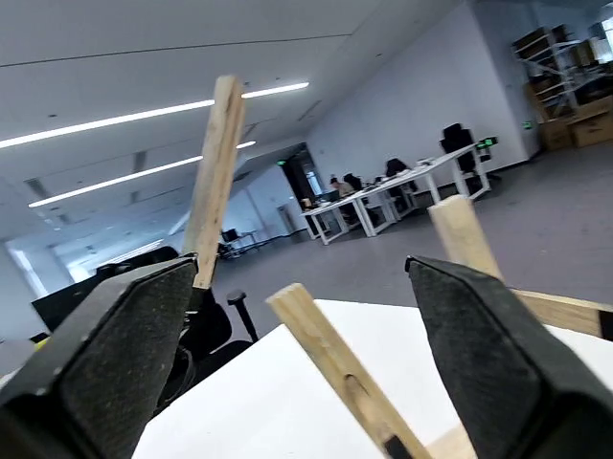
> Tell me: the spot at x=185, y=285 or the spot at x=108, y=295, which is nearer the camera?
the spot at x=108, y=295
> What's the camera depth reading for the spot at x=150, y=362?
approx. 2.8 inches
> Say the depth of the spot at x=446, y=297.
approx. 3.0 inches
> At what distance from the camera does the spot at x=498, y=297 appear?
approx. 2.5 inches
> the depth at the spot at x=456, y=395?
approx. 2.9 inches
